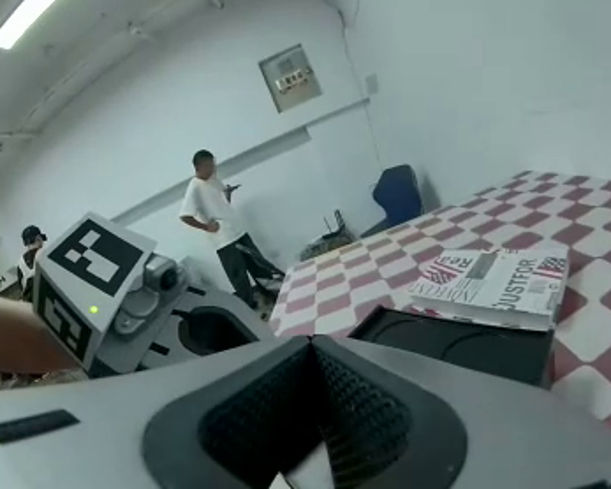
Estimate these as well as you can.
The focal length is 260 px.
1. How far away from the viewer does point 277,32 sit? A rough figure will do.
2.1 meters
2. Is the distance from the camera to point 418,81 greater than the distance to point 143,76?
no
3. In this image, which is closer: point 335,27 or point 168,217?
point 335,27
4. Where along the depth axis is point 492,310, counting from the camera? A rough figure will do.
0.3 meters
5. What's the z-distance of point 145,4 from the camera? A rough figure will do.
1.8 meters
6. How long would a straight line from point 335,27 to point 492,310 be? A rough figure will do.
2.8 meters
7. How distant is point 277,32 from point 145,4? A rough figure will do.
1.4 meters
